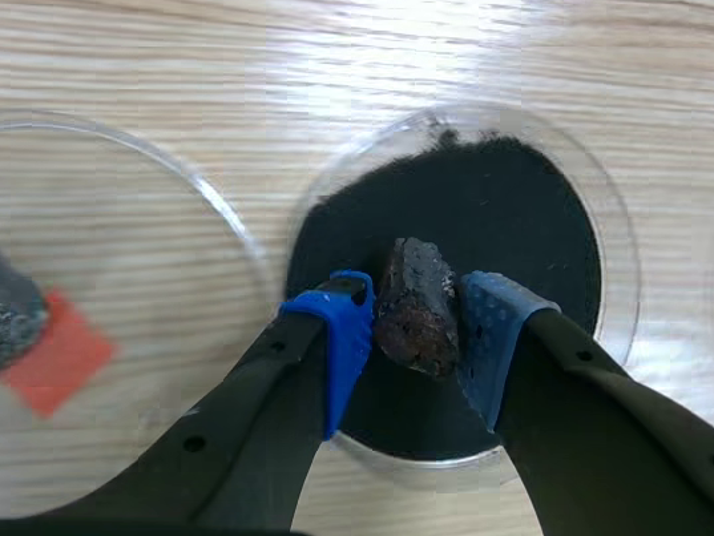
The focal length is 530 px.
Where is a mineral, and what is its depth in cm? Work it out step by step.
Location: (416, 311)
Edges: (376, 308), (454, 308)
Span in pixels = 454 − 376 = 78 px
Actual span ≈ 2.1 cm
Depth = focal length × actual span ÷ span in pixels = 530 × 2.1 ÷ 78 = 14.3 cm
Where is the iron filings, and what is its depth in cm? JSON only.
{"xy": [511, 213], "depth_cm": 14.2}
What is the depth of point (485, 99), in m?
0.137
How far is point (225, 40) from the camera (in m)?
0.118
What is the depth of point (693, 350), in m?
0.165
